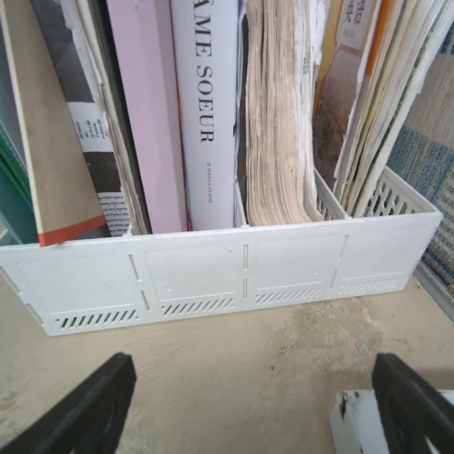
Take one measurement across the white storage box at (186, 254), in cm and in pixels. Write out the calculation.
Physical size: about 32.5 cm
Opposite edges: (5, 278), (439, 222)
Apparent size = sqrt((439 - 5)^2 + (278 - 222)^2) = 438 px
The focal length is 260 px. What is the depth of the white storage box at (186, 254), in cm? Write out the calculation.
Distance from the camera = focal length * physical size / apparent size = 260 * 32.5 / 438 = 19.3 cm
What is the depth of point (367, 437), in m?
0.136
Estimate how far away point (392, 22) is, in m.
0.185
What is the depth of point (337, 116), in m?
0.295
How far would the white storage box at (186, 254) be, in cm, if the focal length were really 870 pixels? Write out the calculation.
Distance from the camera = focal length * physical size / apparent size = 870 * 32.5 / 438 = 64.6 cm
